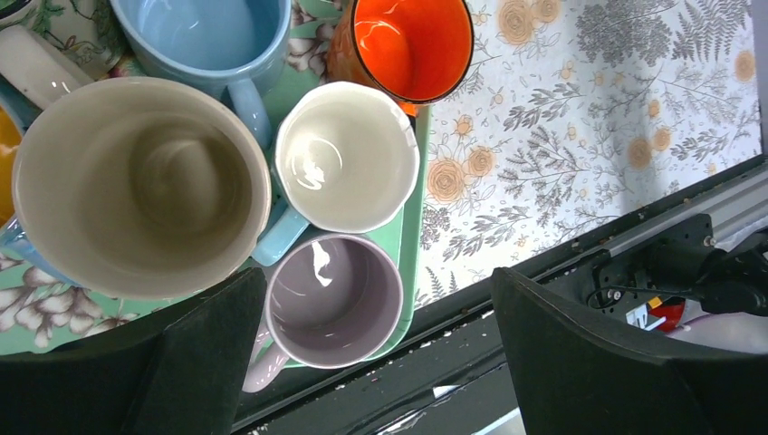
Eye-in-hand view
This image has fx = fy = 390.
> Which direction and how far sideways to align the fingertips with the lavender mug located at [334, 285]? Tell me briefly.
Around 41 mm to the left.
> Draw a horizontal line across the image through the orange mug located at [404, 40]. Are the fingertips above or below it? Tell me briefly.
In the image, the fingertips are below the orange mug located at [404, 40].
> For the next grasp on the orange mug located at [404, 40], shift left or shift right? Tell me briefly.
That's right.
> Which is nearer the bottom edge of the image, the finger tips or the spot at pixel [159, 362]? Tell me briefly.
The spot at pixel [159, 362] is closer to the bottom edge than the finger tips.
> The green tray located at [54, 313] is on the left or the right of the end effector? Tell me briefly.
Easy: left.
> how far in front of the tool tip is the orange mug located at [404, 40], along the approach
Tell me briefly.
Around 246 mm to go.
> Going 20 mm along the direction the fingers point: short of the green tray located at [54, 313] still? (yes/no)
Yes.
